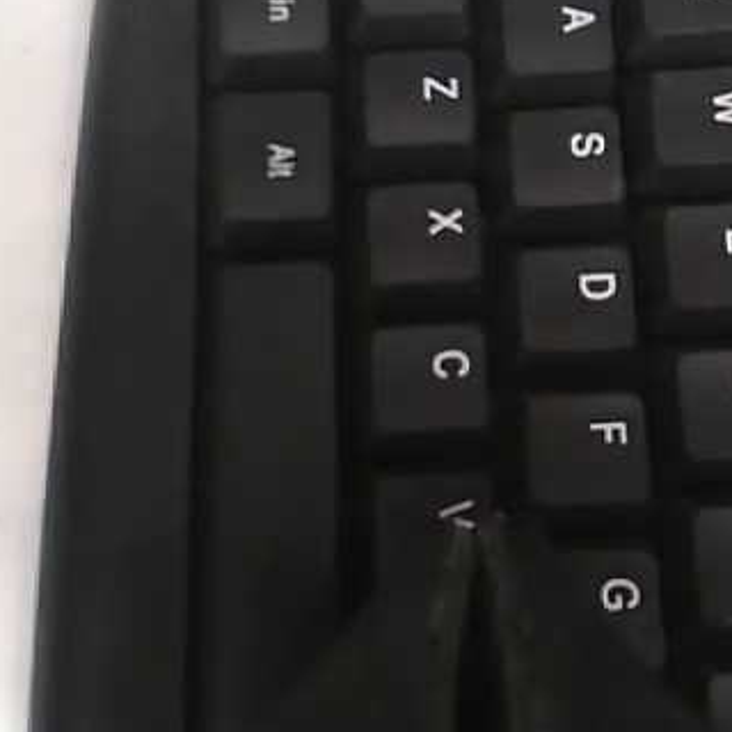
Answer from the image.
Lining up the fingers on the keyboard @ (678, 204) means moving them 2.8 cm to the right and 3.9 cm up.
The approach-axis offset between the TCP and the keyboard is 4.4 cm.
